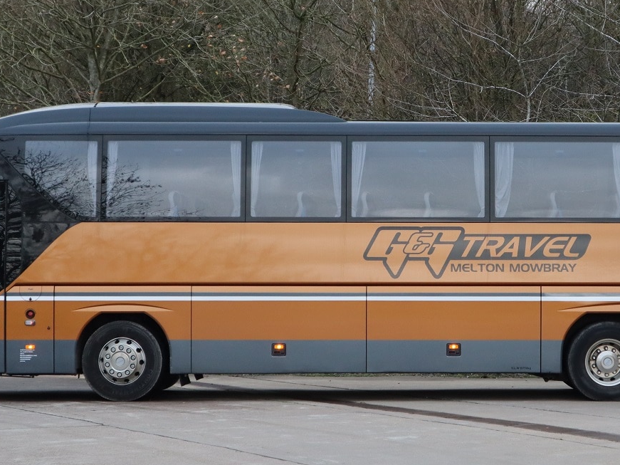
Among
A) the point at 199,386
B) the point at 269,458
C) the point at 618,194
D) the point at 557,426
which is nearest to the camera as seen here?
the point at 269,458

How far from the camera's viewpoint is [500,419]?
533 inches

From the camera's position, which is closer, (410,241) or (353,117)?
(410,241)

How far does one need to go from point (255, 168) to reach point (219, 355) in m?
2.30

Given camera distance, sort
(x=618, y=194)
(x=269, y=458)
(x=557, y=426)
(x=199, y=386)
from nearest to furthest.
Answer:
(x=269, y=458) < (x=557, y=426) < (x=618, y=194) < (x=199, y=386)

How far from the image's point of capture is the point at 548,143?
15602 mm

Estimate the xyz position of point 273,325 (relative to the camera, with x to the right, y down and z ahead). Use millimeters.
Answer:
(-430, 1114, 15650)

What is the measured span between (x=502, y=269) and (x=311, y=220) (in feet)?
7.86

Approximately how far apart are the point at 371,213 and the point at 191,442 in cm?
486

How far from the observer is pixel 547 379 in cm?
1690

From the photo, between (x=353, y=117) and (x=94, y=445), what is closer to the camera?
(x=94, y=445)

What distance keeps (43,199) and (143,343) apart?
6.98ft

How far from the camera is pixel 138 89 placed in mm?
30961

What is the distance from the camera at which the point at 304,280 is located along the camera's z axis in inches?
613

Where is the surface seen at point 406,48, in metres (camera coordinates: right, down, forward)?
(1.84, -3.55, 24.63)

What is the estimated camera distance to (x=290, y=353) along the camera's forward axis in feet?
51.4

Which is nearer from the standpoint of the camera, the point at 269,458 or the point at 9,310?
the point at 269,458

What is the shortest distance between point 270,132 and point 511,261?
3344 mm

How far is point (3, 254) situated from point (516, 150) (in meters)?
6.36

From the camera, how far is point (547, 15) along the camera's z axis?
24220 millimetres

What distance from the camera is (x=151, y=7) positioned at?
98.5 ft

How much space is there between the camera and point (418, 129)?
1576 centimetres

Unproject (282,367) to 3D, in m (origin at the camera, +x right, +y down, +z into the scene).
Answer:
(-0.33, 1.63, 15.68)
